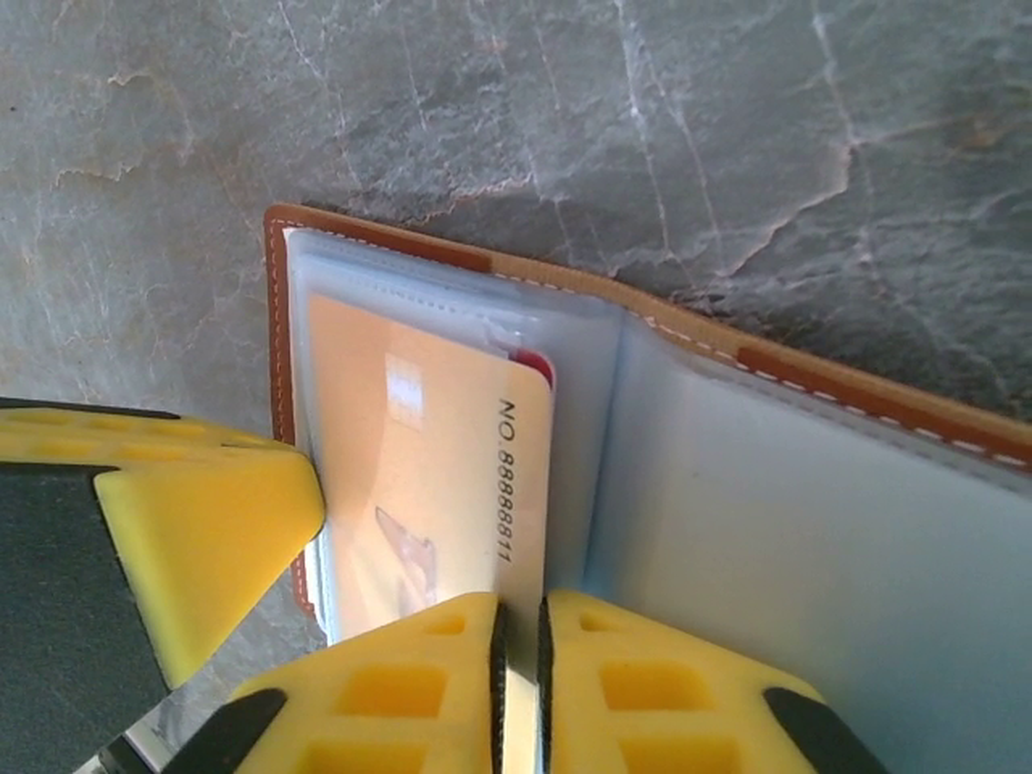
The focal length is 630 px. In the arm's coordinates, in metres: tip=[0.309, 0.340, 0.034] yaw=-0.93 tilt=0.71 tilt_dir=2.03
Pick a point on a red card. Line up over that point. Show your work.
Red card: at (536, 368)
Where the gripper would land: (525, 618)
Gap right in the picture ≈ 0.004 m
Gap up in the picture ≈ 0.041 m
Picture right, in the arm's axes = (cos(yaw), sin(yaw)) = (cos(-0.93), sin(-0.93)) = (0.598, -0.802)
Picture up, in the arm's axes = (-sin(yaw), cos(yaw)) = (0.802, 0.598)
Move = gap right × picture right + gap up × picture up = 0.004 × (0.598, -0.802) + 0.041 × (0.802, 0.598) = (0.035, 0.021) m
Target = tip + move = (0.309, 0.340) + (0.035, 0.021) = (0.344, 0.361) m
Distance to move = √(0.035² + 0.021²) = 0.041 m
Lined up already (within 0.02 m)? 0.041 ≥ 0.02, so no
